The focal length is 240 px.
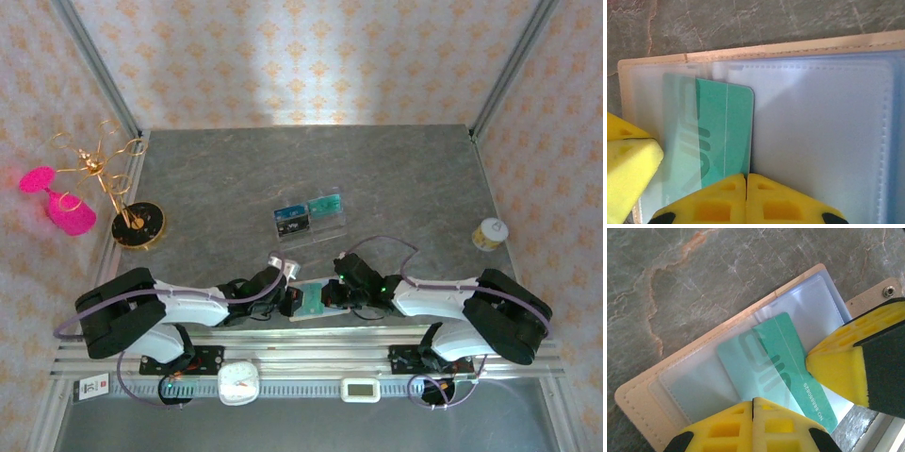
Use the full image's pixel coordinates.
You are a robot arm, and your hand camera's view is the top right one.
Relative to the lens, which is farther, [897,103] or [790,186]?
[790,186]

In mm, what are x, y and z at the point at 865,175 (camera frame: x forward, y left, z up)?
(71, -32, -18)

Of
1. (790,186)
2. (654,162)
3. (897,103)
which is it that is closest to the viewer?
(897,103)

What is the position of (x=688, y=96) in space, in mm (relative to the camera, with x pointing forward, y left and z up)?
(107, 30, 7)

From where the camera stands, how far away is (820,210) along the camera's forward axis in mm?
67

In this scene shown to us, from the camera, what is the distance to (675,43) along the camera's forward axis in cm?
11.3

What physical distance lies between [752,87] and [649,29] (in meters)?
0.075

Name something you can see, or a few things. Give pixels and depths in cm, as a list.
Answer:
- card holder (794, 49): 7.9 cm
- teal card (724, 129): 9.7 cm

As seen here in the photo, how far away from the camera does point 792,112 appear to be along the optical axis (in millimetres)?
81

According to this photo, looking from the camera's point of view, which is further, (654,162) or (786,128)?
(654,162)

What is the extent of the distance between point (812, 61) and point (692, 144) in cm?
6.7

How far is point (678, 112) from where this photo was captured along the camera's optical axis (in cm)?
11.5

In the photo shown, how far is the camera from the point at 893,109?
0.064 metres

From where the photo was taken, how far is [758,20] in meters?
0.085

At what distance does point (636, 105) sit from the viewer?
0.461ft

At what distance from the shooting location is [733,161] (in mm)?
97

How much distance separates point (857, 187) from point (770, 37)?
0.184ft

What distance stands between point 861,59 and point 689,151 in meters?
0.083
